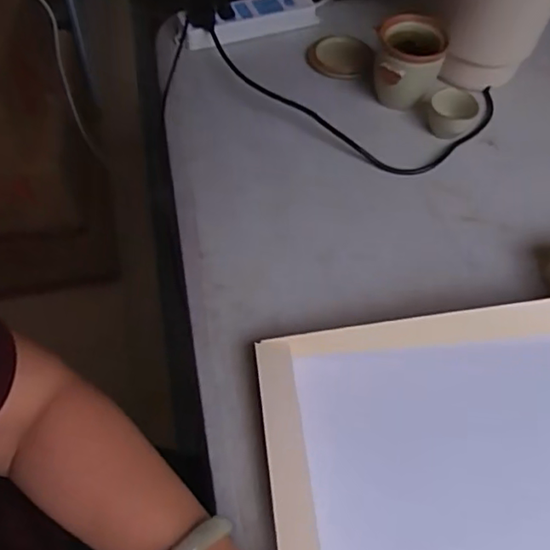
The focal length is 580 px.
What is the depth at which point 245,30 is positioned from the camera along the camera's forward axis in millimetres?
772

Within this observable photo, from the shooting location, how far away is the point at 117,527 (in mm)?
357

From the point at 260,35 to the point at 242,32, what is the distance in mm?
25

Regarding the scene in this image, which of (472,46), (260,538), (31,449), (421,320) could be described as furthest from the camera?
(472,46)

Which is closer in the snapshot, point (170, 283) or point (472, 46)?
point (472, 46)

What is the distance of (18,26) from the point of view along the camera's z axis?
0.94 m

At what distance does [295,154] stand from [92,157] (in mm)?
680

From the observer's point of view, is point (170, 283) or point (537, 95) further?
point (170, 283)

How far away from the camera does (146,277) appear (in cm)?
131.7

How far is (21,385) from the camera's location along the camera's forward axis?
35.5cm

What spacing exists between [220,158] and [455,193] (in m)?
0.27

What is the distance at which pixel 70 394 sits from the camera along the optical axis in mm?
373

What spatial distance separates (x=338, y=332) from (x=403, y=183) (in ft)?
0.76

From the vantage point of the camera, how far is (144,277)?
4.322 ft

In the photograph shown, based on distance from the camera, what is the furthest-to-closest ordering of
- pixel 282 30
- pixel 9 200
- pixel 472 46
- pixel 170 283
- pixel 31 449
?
pixel 170 283
pixel 9 200
pixel 282 30
pixel 472 46
pixel 31 449

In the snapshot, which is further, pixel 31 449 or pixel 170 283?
pixel 170 283

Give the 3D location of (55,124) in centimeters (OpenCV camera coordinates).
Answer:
(-38.2, -26.2, 100.9)

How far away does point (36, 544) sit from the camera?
43.2 centimetres

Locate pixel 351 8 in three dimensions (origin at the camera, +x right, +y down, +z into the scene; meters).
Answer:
(0.109, -0.381, 0.827)

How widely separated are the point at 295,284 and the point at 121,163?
1262 mm

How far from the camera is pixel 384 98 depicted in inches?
27.76

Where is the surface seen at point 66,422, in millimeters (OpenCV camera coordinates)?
(-130, 92, 361)

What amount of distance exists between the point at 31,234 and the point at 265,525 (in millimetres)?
865
